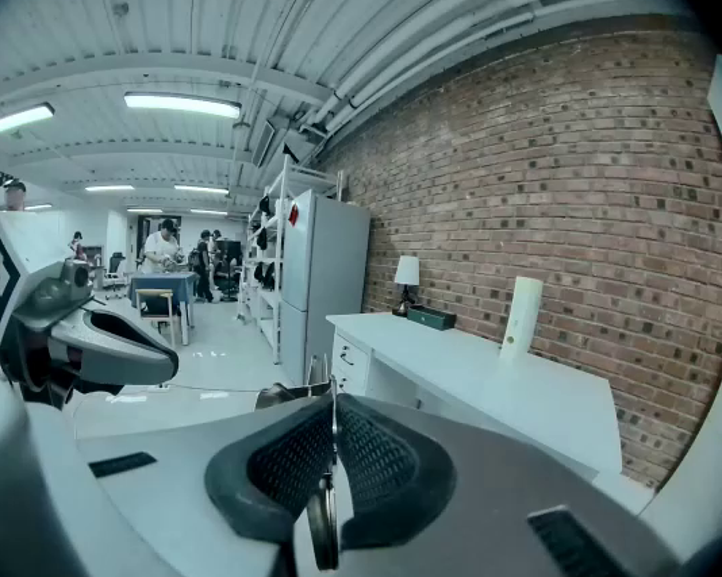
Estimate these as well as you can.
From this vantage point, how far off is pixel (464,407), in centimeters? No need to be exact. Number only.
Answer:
48
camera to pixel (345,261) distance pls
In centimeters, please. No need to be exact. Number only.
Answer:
155
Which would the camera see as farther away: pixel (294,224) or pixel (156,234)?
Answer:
pixel (156,234)
